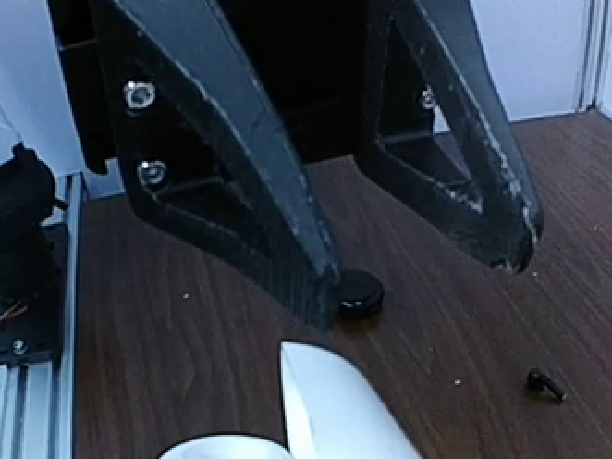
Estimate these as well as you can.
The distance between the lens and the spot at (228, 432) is 16.8 inches.
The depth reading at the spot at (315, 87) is 6.2 inches.
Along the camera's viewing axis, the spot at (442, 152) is 6.0 inches out.
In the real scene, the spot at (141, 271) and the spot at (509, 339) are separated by 13.2 inches, point to point.
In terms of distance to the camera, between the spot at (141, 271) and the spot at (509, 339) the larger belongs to the spot at (141, 271).
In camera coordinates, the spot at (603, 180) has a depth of 26.4 inches.
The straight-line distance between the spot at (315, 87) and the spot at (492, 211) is 2.5 inches.
